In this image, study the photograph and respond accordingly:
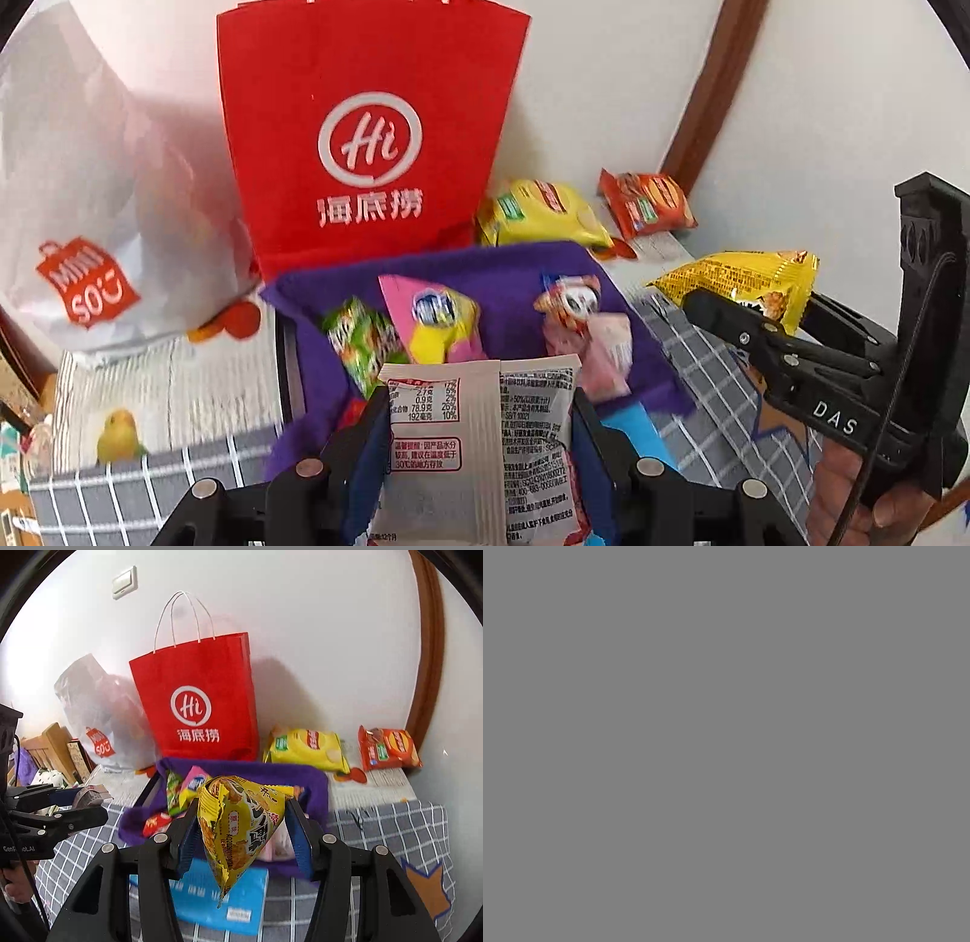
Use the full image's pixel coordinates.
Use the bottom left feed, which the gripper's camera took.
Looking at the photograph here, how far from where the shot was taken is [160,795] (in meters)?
0.352

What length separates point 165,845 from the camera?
7.1cm

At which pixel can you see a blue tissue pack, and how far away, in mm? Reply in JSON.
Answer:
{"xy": [226, 901], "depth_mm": 157}

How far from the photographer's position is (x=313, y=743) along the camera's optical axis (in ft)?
1.281

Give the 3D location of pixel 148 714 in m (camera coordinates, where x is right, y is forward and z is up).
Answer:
(-0.206, 0.353, 0.087)

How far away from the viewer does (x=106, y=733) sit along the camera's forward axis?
1.125ft

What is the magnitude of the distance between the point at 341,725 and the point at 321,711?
0.238 feet

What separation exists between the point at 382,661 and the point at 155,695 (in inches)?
20.82

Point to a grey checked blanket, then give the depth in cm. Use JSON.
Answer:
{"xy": [377, 828], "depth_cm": 24.9}

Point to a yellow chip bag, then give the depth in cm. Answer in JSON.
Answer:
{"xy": [308, 749], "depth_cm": 38.0}

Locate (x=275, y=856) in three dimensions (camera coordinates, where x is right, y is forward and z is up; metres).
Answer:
(0.044, 0.240, -0.147)

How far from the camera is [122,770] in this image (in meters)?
0.431

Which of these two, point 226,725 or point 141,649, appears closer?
point 226,725

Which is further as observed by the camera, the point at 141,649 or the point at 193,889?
the point at 141,649

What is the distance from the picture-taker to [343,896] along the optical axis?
1.67 inches

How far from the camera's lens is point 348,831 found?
25.7 cm

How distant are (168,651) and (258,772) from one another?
0.286 m

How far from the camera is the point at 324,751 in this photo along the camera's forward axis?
377 mm

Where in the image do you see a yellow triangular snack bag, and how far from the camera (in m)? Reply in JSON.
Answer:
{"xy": [241, 828], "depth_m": 0.083}

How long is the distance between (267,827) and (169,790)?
0.279 meters

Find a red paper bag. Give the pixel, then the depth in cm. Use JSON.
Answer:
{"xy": [199, 704], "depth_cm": 32.4}

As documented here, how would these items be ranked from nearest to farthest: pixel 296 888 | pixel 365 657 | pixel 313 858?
1. pixel 313 858
2. pixel 296 888
3. pixel 365 657

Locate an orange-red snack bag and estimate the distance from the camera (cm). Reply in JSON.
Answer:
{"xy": [386, 748], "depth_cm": 35.5}
